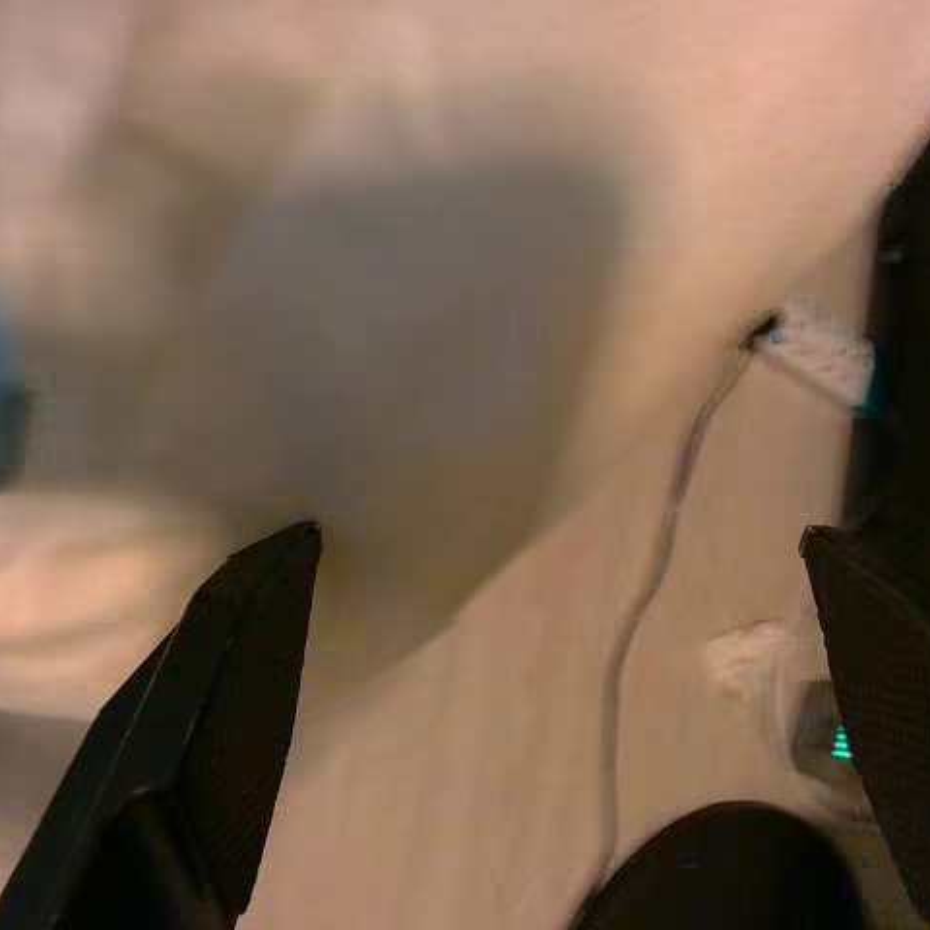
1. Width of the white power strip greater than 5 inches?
Nope.
